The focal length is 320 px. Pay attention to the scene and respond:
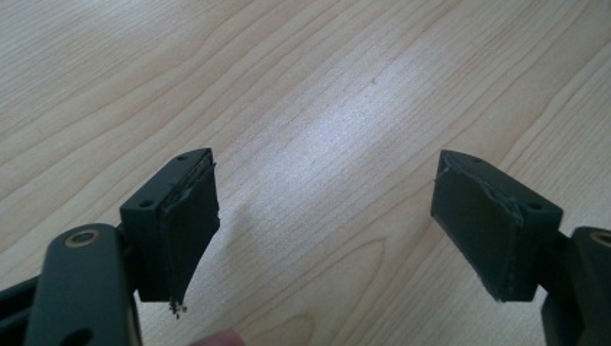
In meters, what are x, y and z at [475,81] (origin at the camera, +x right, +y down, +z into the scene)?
(0.081, -0.044, 0.149)

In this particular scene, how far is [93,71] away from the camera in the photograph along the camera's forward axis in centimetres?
14.8

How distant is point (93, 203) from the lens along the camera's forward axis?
12.9 cm

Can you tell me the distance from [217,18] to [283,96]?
0.057 meters

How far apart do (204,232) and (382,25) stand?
0.132 meters

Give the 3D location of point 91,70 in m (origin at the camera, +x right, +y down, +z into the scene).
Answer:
(-0.101, -0.049, 0.148)

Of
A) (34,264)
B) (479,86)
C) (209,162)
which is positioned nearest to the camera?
(209,162)

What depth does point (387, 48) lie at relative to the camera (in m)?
0.154

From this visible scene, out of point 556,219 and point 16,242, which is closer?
point 556,219

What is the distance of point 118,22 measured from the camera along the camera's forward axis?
157 millimetres

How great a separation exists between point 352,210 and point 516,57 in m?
0.114

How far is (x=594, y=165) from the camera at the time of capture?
0.450 ft

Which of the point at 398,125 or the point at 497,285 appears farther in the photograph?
the point at 398,125

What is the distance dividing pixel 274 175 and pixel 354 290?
56mm

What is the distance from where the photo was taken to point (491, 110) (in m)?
0.145

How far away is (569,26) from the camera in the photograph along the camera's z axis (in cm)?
16.0

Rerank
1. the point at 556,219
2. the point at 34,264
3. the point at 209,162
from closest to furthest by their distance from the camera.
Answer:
the point at 556,219 < the point at 209,162 < the point at 34,264

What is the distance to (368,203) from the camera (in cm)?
13.0

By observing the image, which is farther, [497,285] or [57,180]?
[57,180]

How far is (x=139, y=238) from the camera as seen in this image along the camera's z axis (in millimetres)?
71

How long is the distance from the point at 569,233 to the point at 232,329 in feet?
0.458

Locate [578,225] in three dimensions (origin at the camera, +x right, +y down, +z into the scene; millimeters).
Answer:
(113, 22, 129)

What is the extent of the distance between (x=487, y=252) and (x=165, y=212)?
0.265ft
